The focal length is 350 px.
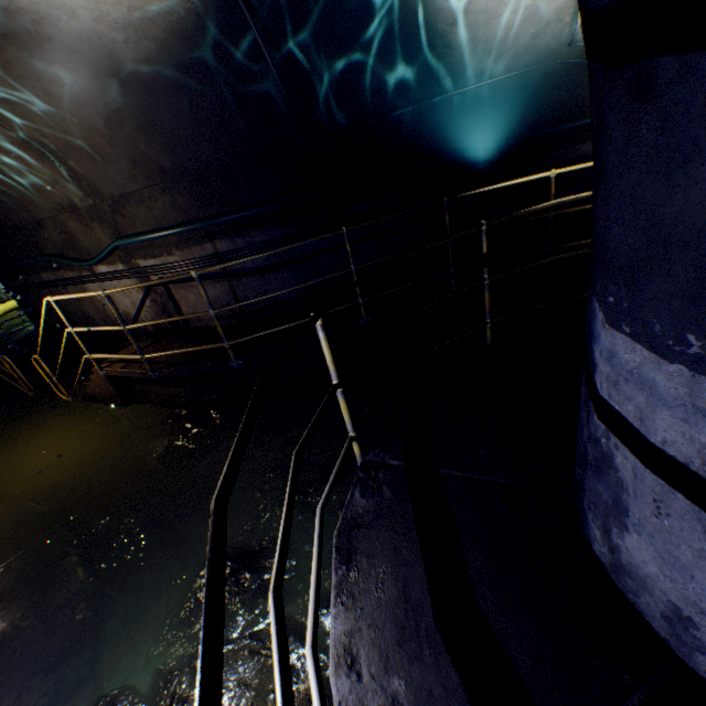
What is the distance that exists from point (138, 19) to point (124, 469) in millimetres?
5142

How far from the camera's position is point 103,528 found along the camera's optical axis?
403cm

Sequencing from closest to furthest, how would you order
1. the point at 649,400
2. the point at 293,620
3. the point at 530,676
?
the point at 649,400 < the point at 530,676 < the point at 293,620

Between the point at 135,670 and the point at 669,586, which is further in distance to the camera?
the point at 135,670

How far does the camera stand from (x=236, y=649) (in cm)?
240

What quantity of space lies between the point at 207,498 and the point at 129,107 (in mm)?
4634

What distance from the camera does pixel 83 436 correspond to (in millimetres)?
5891

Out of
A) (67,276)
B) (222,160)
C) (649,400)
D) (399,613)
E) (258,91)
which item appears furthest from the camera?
(67,276)

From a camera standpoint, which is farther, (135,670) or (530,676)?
(135,670)

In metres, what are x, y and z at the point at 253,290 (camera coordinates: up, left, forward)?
(1.01, 1.62, 5.72)

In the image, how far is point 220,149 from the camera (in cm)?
464

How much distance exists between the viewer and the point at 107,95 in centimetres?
398

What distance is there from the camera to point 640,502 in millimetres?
1349

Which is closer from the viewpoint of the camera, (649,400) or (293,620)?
(649,400)

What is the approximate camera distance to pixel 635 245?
105 cm

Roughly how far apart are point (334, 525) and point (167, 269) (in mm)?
4757

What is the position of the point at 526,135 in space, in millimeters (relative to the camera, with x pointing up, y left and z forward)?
(3296, -2628, 5340)

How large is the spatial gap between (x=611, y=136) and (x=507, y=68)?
531 centimetres

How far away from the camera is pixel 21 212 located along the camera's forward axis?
624cm

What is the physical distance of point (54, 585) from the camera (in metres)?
3.37

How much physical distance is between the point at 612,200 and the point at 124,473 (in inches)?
228

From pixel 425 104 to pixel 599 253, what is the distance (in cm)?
482

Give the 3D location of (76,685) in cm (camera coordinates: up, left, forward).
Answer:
(-245, 203, 260)
